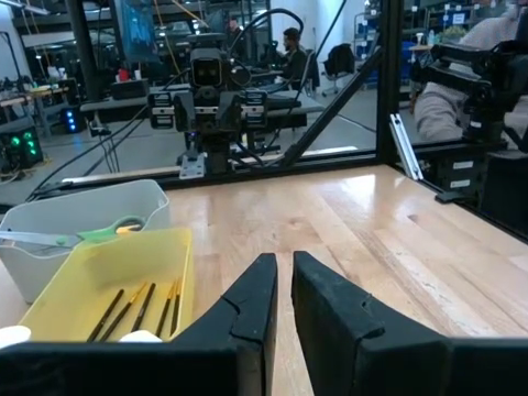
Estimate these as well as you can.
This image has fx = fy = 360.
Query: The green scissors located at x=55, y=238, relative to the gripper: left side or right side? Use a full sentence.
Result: To grasp the green scissors located at x=55, y=238, the jaws have to slide left.
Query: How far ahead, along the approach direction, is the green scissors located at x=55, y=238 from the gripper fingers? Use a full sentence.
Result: In the pointing direction, the distance still to close between the jaws and the green scissors located at x=55, y=238 is 27.0 centimeters.
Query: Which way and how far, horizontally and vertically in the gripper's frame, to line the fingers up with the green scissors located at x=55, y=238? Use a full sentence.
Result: The alignment correction needed for the green scissors located at x=55, y=238 in the gripper's frame is 23.2 centimeters to the left and 12.2 centimeters down.
